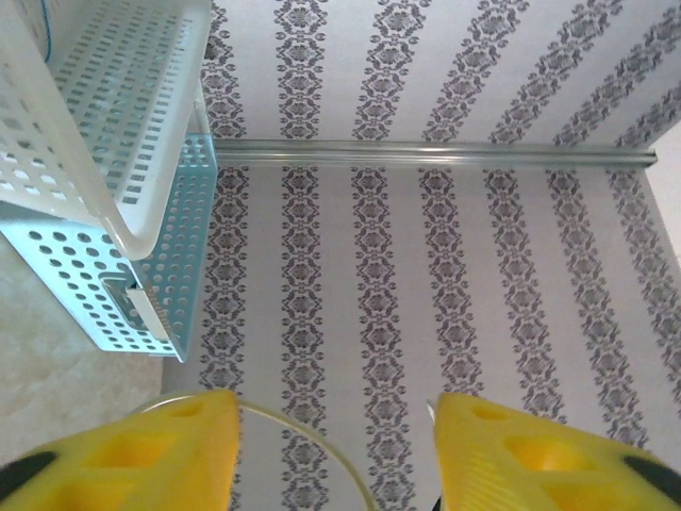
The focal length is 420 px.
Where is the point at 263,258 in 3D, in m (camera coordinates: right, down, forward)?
(-0.125, -0.002, 0.750)

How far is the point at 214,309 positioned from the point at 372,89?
0.451 metres

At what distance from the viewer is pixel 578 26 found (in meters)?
0.586

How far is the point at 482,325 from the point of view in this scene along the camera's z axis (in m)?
0.739

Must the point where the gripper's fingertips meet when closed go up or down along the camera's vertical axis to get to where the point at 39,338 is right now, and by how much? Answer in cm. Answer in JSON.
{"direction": "down", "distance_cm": 2.5}

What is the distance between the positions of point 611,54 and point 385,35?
35.8 centimetres

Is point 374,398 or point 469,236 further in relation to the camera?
point 469,236

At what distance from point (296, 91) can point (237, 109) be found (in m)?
0.110

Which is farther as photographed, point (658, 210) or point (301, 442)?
point (658, 210)

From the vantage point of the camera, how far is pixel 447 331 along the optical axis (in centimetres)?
73.0

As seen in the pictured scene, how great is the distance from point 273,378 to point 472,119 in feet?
1.895

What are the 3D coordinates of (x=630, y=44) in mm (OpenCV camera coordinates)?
(444, -321, 619)

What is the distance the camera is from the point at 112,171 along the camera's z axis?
0.266m

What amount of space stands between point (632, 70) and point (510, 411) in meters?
0.814

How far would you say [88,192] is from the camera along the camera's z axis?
0.582ft

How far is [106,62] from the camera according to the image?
32.7cm

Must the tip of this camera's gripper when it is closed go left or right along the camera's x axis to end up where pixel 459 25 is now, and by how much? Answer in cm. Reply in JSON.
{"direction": "right", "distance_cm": 17.3}

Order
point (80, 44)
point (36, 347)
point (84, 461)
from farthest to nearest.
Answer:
point (80, 44), point (36, 347), point (84, 461)

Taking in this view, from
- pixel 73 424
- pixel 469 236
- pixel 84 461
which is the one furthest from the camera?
pixel 469 236

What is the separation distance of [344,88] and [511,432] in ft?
2.240

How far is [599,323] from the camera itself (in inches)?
29.63

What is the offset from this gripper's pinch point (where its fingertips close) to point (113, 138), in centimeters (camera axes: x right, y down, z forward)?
(-15.0, -11.6, 18.8)

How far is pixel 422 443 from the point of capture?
66.6 centimetres

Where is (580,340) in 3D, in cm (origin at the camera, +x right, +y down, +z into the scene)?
(44.0, 14.4, 74.0)

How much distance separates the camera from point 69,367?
1.148ft

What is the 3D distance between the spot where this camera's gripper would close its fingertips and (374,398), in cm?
62.4

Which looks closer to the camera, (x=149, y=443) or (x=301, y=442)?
(x=149, y=443)
